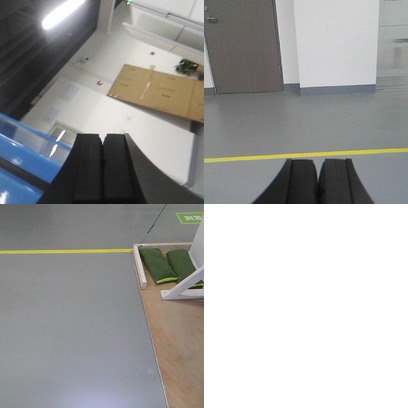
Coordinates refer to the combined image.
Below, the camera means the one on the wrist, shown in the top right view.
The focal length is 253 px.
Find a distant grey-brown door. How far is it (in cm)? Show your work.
Location: (242, 45)
Edges: (207, 48), (279, 41)
Apparent size = √((279 - 207)² + (48 - 41)²) = 72 px
Real size ≈ 89.6 cm
Depth = focal length · real size / apparent size = 253 · 89.6 / 72 = 314.8 cm
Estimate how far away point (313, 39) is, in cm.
294.6
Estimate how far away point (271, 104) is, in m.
2.925
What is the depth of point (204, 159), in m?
1.878
